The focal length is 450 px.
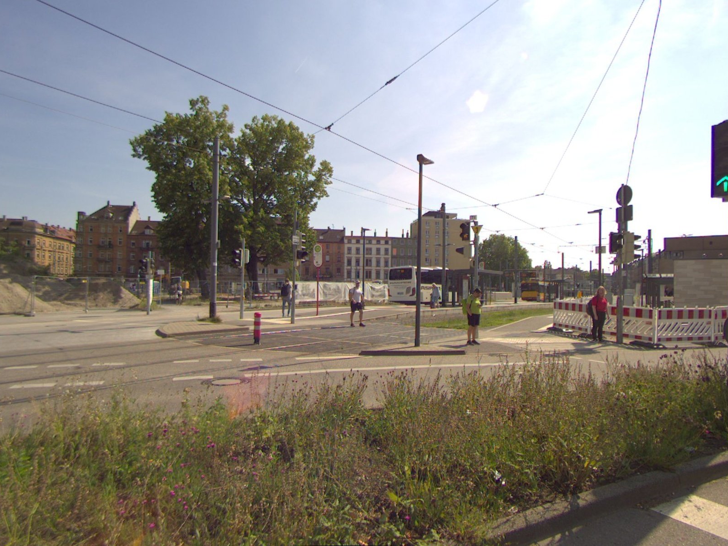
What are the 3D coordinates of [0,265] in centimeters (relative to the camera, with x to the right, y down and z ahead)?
(-2914, -63, 3483)

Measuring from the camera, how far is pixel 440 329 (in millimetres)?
16149

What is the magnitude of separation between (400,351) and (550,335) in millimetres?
6209

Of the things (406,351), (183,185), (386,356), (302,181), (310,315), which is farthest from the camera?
(302,181)

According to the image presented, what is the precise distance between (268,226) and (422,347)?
4112cm

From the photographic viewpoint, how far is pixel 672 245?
52621 mm

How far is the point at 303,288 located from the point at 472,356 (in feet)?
87.9

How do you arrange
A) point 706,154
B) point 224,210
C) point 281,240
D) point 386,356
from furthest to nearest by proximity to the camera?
point 281,240
point 224,210
point 386,356
point 706,154

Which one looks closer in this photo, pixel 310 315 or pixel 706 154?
pixel 706 154

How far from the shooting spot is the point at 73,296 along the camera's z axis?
33.6 meters

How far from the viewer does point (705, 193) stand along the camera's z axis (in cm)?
527

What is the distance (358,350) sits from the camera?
1038 cm

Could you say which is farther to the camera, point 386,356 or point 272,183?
point 272,183

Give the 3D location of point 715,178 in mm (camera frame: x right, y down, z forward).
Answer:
(3977, -1026, 5243)

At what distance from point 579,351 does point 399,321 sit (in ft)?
31.1

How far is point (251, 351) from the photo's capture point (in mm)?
9771

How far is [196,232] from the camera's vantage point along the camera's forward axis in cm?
4713

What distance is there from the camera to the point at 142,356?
9.07 meters

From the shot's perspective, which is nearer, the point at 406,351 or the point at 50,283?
the point at 406,351

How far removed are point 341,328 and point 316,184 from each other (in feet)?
131

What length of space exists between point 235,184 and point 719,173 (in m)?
46.1

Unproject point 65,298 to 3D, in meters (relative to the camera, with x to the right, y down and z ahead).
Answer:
(-22.50, 1.86, 32.90)

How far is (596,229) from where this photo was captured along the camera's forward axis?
19263mm
